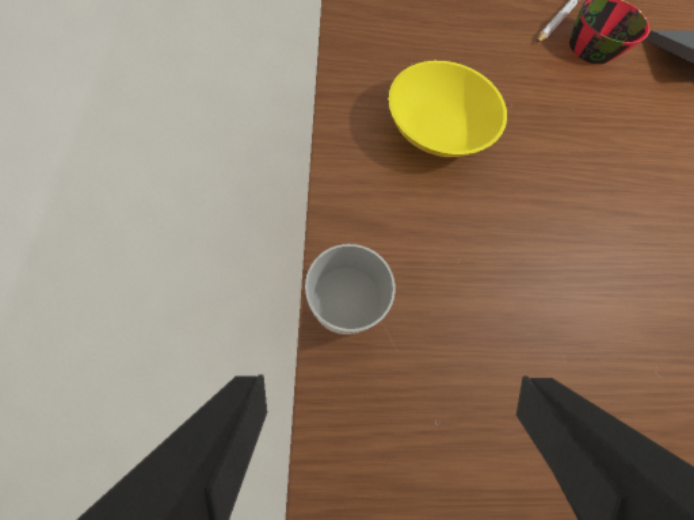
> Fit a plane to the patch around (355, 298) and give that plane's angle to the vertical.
90 deg
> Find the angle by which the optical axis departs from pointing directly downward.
20 deg
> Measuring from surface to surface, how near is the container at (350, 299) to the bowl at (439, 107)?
0.111 metres
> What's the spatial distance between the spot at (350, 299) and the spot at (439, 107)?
0.213 metres
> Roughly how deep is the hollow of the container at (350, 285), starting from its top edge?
0.039 metres
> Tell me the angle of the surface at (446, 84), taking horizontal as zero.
47 deg
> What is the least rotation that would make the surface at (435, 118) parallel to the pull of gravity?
90 deg
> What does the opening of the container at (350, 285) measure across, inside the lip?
0.056 metres
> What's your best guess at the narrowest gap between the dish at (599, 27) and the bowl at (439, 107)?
0.141 metres
